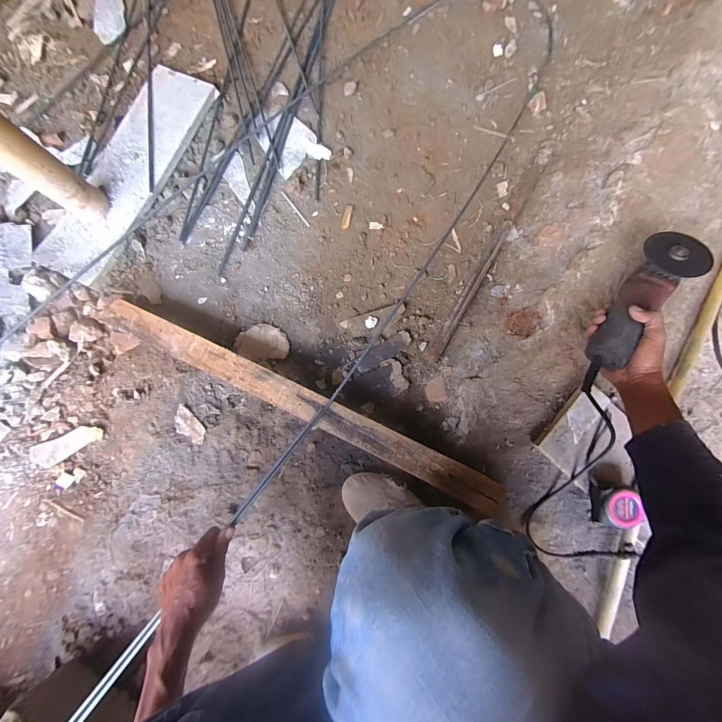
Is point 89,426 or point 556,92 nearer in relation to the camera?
point 89,426

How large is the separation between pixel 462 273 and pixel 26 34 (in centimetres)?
115.6

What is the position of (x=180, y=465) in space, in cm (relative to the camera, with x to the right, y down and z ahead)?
(-34.4, 20.0, 59.4)

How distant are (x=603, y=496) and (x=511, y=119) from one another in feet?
2.635

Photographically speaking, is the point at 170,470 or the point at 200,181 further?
the point at 200,181

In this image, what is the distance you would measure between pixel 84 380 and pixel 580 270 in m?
0.985

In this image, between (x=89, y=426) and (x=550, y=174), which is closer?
(x=89, y=426)

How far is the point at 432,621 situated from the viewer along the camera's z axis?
0.154 metres

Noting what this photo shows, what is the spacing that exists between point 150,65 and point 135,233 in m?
0.413

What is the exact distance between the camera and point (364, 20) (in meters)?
0.761

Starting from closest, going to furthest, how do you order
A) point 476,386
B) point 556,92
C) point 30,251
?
point 476,386 → point 30,251 → point 556,92

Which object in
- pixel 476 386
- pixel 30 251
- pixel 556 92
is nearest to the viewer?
pixel 476 386

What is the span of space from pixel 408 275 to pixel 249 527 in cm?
61.4

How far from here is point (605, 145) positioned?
0.663 metres

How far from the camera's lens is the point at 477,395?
580mm

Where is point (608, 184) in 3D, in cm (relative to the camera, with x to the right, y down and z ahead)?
(50.0, -35.7, 62.9)

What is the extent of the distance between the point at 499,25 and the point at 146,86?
0.842 m

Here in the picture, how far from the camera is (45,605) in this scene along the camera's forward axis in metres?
0.553

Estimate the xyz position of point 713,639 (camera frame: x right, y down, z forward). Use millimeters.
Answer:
(205, 162, 182)

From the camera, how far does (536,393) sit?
22.65 inches

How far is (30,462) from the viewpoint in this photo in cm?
59.1

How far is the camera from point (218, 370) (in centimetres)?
58.6

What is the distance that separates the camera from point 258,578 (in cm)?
60.1
